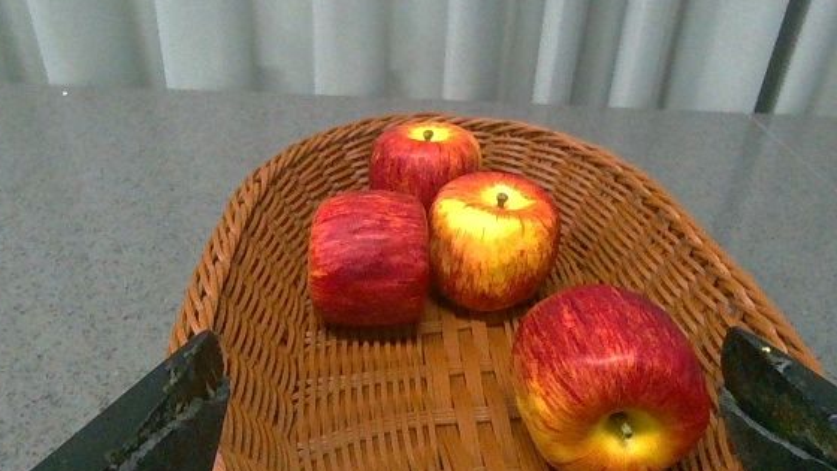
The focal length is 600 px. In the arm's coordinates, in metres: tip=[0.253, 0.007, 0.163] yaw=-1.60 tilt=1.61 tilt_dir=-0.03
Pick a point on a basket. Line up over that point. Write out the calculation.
Basket: pixel (372, 446)
Where the gripper would land: below the image
Error right in the image ≈ -0.018 m
Error up in the image ≈ 0.094 m
Image right, in the arm's axes = (cos(yaw), sin(yaw)) = (cos(-1.60), sin(-1.60)) = (-0.029, -1.000)
Image up, in the arm's axes = (-sin(yaw), cos(yaw)) = (1.000, -0.029)
Move = error right × image right + error up × image up = -0.018 × (-0.029, -1.000) + 0.094 × (1.000, -0.029) = (0.095, 0.015) m
Target = tip + move = (0.253, 0.007) + (0.095, 0.015) = (0.348, 0.022) m
Length of the move = √(0.095² + 0.015²) = 0.096 m
Lined up to begin with (within 0.02 m)? 0.096 ≥ 0.02, so no
